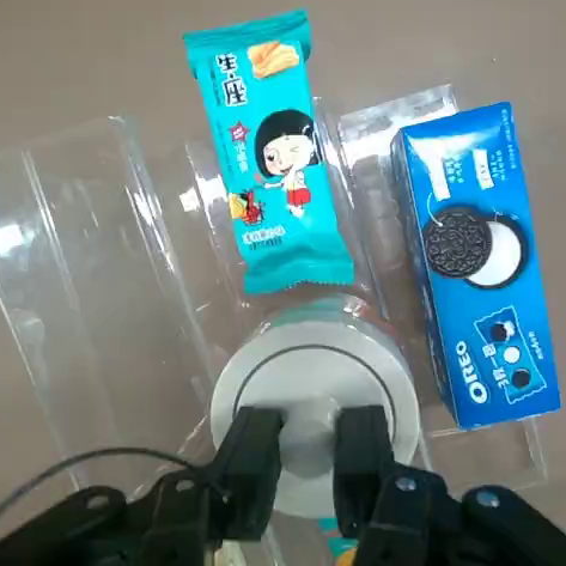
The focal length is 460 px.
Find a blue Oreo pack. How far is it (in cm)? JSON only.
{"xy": [458, 171], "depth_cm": 24.7}
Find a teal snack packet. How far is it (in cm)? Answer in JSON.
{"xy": [248, 66], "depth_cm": 20.1}
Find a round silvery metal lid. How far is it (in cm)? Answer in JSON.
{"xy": [309, 369], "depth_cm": 16.3}
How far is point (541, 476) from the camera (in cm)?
36.4
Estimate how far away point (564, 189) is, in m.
0.333
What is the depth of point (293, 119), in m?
0.203
